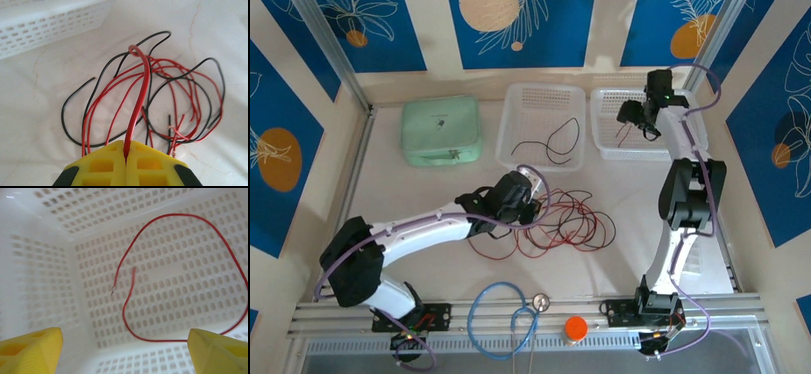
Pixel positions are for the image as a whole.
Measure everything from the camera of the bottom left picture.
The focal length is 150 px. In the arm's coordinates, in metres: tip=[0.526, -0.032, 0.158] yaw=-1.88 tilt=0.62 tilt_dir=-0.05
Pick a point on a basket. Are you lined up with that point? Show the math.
Basket: at (42, 288)
Where the gripper would land, going straight down: (140, 315)
Error right in the image: about -0.115 m
Error up in the image: about 0.036 m
Image right, in the arm's axes = (cos(yaw), sin(yaw)) = (cos(-1.88), sin(-1.88)) = (-0.304, -0.953)
Image up, in the arm's axes = (-sin(yaw), cos(yaw)) = (0.953, -0.304)
Move = error right * image right + error up * image up = -0.115 * (-0.304, -0.953) + 0.036 * (0.953, -0.304) = (0.069, 0.099) m
Goal = tip + move = (0.526, -0.032) + (0.069, 0.099) = (0.595, 0.067) m
Length of the move = sqrt(0.069^2 + 0.099^2) = 0.121 m
Lined up (within 0.02 m)? 0.121 >= 0.02, so no
